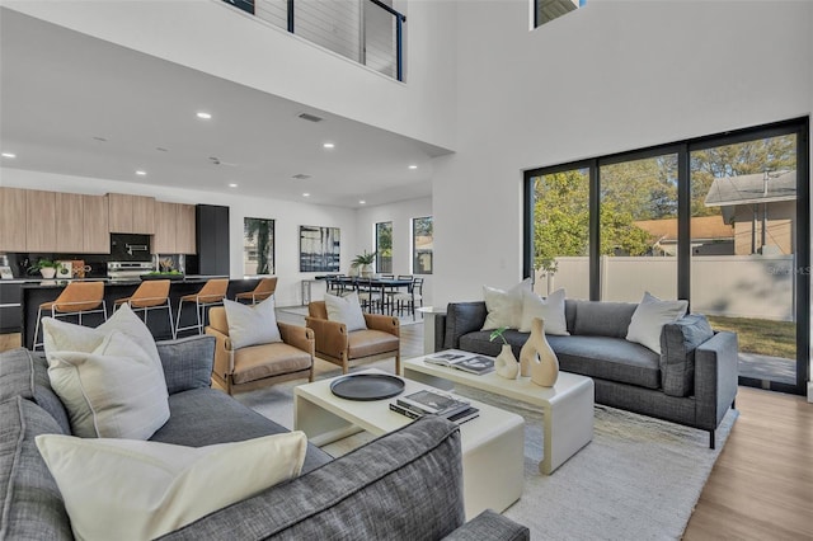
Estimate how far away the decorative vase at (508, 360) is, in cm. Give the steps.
Edge pixels: (506, 344), (507, 379)
Real size ~ 21.4 cm
Size in the image = sqrt((507 - 506)**2 + (379 - 344)**2) = 35 px
Focal length ~ 400 px
Depth = focal length * real size / size in the image = 400 * 21.4 / 35 = 244.6 cm
